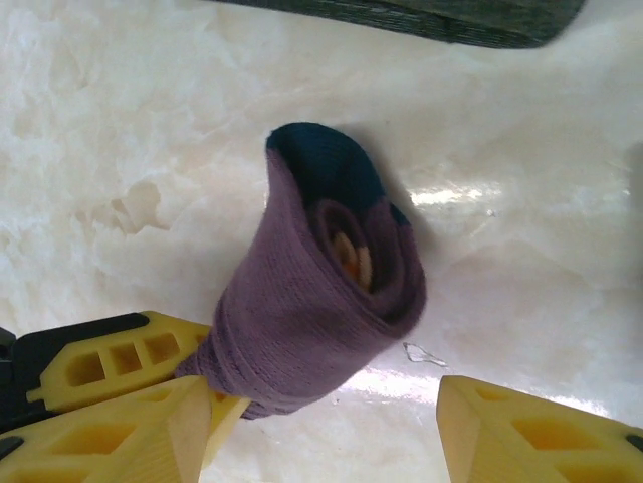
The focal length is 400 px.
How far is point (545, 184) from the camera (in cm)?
12.3
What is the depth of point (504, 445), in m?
0.062
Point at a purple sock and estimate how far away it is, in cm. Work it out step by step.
Location: (297, 327)
Edge pixels: (246, 256), (415, 323)
Size in the image = √((415 - 246)² + (323 - 256)²) = 182 px
True size ≈ 5.4 cm
Distance = focal length × true size / size in the image = 400 × 5.4 / 182 = 11.9 cm
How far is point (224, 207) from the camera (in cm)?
18.4
